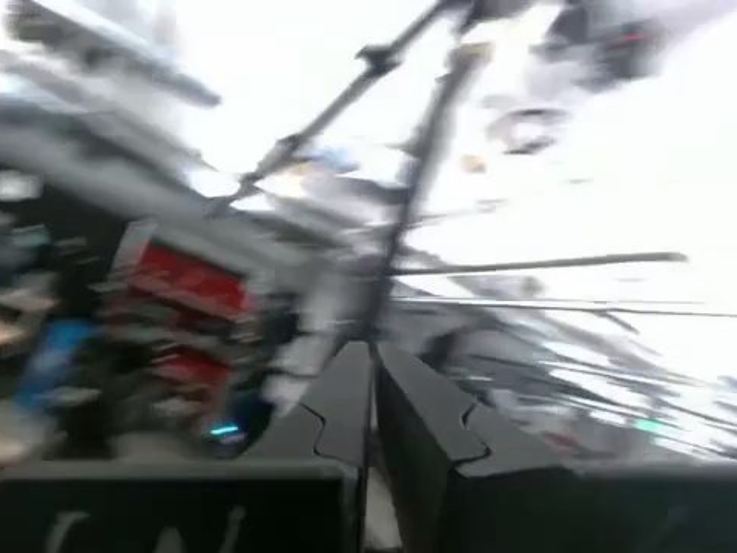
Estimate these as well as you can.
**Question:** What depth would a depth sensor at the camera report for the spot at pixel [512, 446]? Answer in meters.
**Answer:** It's about 0.064 m away.

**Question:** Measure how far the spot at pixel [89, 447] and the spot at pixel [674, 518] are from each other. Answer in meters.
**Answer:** 0.757 m or so.

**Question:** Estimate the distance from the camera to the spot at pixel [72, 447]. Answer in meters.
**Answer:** Somewhere near 0.635 m.

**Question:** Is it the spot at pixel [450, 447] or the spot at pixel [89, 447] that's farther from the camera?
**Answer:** The spot at pixel [89, 447] is the more distant one.

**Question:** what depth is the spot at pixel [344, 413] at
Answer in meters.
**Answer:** Somewhere near 0.071 m.

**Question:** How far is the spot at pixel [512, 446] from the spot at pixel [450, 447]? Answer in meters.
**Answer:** Straight line: 0.008 m.

